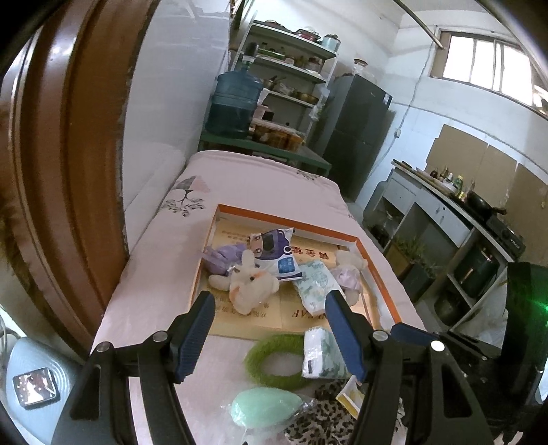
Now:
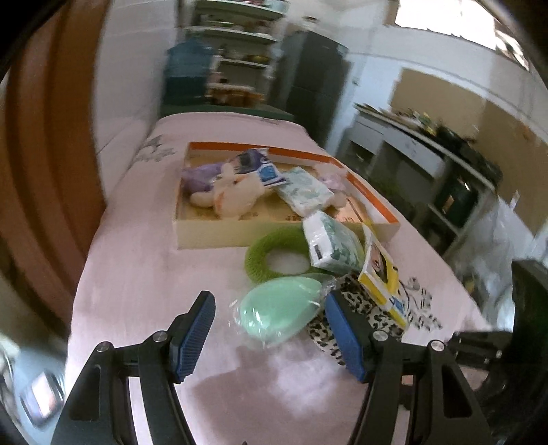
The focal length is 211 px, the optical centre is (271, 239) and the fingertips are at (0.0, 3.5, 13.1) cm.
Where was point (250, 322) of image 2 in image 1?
[237, 414]
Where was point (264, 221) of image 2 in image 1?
[270, 327]
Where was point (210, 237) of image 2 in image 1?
[219, 331]
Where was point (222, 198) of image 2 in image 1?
[237, 291]
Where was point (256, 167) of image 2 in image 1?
[276, 255]
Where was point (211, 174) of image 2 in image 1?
[231, 260]
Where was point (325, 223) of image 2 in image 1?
[323, 343]
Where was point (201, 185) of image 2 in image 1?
[220, 270]
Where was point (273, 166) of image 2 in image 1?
[293, 258]
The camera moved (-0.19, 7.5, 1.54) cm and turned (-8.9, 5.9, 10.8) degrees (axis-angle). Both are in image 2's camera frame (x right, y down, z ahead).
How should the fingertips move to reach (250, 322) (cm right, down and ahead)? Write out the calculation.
In image 1: (237, 414)
Lens distortion: too large to triangulate
Estimated depth: about 12.5 cm
Right of the camera: about -1.3 cm
Down from the camera: about 5.2 cm
Offset = (right, down, depth) - fingertips = (-1.3, 5.2, 12.5) - (0.0, 3.5, 13.1) = (-1.3, 1.7, -0.6) cm
Would the fingertips close on that exact spot? maybe
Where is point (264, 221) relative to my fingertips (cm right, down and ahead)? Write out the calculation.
In image 1: (270, 327)
Lens distortion: too large to triangulate
Estimated depth: about 19.0 cm
Right of the camera = (x - centre x) * depth / focal length = (264 - 271) * 19.0 / 211 = -0.6 cm
Down from the camera = (y - centre y) * depth / focal length = (221 - 239) * 19.0 / 211 = -1.6 cm
Offset = (right, down, depth) - fingertips = (-0.6, -1.6, 19.0) - (0.0, 3.5, 13.1) = (-0.6, -5.1, 5.9) cm
Would the fingertips close on that exact spot? no
